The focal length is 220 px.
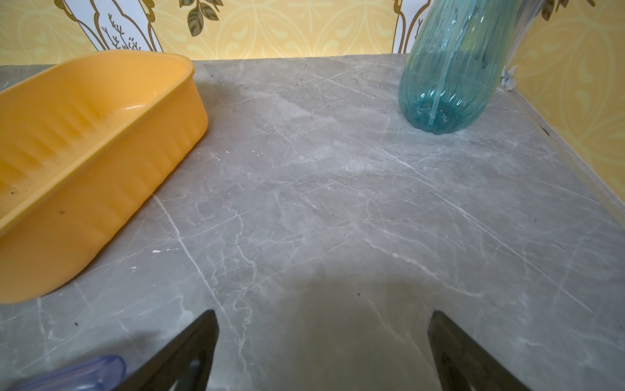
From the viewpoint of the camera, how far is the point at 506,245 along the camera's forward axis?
0.17 meters

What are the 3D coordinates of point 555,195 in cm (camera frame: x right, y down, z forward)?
(22.3, 0.0, 20.2)

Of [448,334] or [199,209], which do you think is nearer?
[448,334]

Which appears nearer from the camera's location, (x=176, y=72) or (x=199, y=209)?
(x=199, y=209)

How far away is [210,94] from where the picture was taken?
32.4cm

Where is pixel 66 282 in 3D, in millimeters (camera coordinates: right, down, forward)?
(-190, 62, 168)

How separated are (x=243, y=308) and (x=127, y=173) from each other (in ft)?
0.46

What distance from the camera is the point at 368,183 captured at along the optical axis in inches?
8.50

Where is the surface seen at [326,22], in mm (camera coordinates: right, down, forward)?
(21, -282, 383)

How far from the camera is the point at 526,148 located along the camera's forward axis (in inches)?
9.39

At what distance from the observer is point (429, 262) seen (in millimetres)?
169

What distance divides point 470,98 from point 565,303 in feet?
0.57

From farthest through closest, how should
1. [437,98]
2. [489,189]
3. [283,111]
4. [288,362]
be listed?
[283,111], [437,98], [489,189], [288,362]

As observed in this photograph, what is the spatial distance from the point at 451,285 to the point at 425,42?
0.22 metres

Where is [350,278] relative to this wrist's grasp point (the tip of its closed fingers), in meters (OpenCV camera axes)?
(0.026, 0.007, 0.068)

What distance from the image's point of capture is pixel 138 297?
0.523 feet

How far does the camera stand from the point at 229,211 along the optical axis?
202 millimetres

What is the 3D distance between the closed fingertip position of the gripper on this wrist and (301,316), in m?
0.06

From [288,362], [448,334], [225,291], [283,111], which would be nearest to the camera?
[448,334]

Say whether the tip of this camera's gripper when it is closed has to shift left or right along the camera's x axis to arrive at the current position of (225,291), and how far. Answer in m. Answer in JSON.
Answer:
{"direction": "left", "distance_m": 0.065}

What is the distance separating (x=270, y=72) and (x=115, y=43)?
1.043ft

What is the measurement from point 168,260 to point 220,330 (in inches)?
2.78

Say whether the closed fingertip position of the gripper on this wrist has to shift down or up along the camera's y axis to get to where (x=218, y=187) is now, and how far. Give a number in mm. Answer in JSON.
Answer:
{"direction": "up", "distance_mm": 58}

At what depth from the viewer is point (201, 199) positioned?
21.1 centimetres

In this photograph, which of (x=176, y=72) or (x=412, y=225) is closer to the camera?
(x=412, y=225)

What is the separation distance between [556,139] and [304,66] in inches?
13.99

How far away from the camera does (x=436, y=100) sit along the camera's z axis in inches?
9.40
